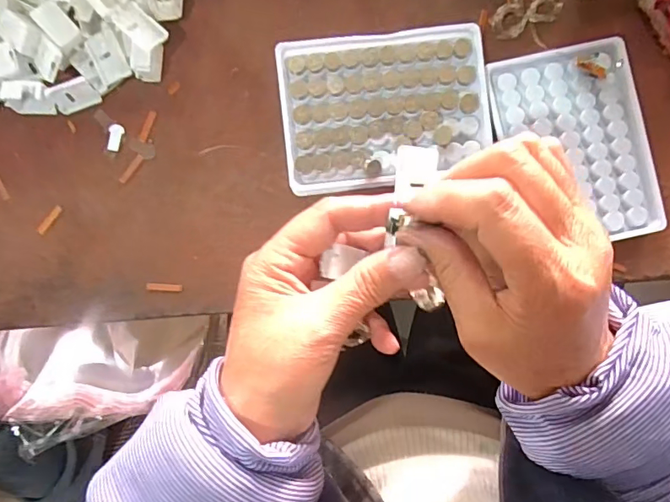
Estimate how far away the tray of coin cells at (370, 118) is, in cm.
30.8
